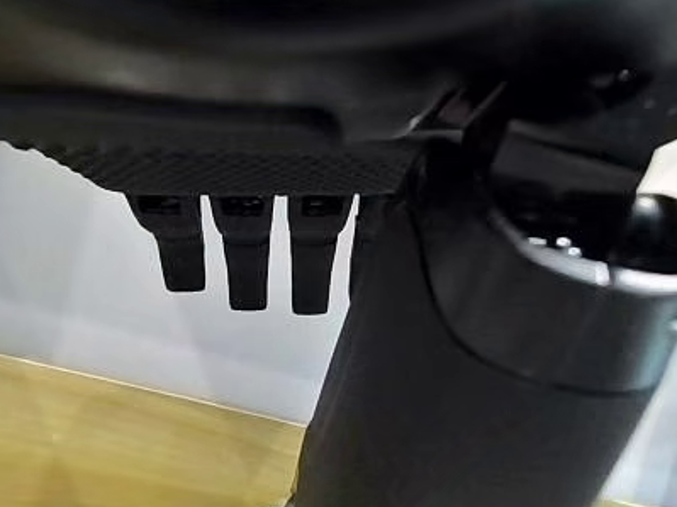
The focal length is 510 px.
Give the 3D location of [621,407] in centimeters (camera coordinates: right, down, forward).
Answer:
(3.4, 1.9, 6.5)

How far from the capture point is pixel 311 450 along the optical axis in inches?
3.40

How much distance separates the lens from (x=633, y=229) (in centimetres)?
6.4

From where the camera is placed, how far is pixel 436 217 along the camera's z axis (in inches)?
2.48

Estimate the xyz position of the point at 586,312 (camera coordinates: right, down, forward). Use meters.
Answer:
(0.027, 0.007, 0.059)

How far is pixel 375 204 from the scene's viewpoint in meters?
0.09

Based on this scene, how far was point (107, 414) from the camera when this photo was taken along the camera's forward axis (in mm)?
271

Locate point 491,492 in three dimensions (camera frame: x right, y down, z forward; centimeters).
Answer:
(2.1, 3.3, 7.1)

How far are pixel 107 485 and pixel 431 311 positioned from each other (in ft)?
0.92

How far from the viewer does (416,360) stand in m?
0.07

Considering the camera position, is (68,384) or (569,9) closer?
(569,9)

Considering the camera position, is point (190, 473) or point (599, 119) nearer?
point (599, 119)

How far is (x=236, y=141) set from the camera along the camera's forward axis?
0.06m

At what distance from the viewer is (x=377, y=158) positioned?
0.07 m

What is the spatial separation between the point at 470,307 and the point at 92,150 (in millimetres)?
52

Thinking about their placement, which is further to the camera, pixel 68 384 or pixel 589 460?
pixel 68 384

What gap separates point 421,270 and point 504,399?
0.062 ft

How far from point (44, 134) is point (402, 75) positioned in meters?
0.04

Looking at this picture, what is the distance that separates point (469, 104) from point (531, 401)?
3.6 centimetres

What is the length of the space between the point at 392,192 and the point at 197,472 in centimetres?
26.5

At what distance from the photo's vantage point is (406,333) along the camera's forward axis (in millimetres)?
68
